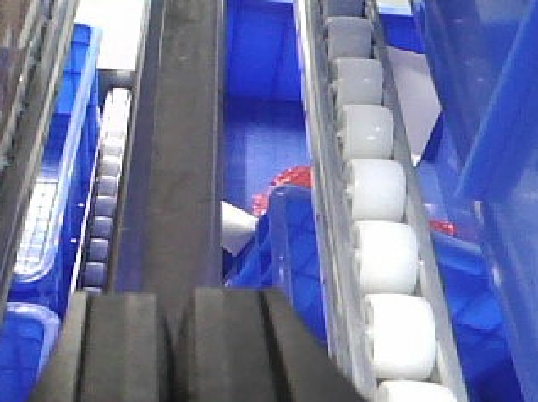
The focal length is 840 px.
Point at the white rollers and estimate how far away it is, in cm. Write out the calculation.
Position in the image: (367, 168)
Edges: (349, 190), (405, 190)
Span in pixels = 405 - 349 = 56 px
Real span ≈ 2.4 cm
Distance from the camera = focal length * real span / span in pixels = 840 * 2.4 / 56 = 36.0 cm
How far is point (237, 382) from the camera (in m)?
0.089
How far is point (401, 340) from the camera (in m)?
0.305
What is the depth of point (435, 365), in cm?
30.0
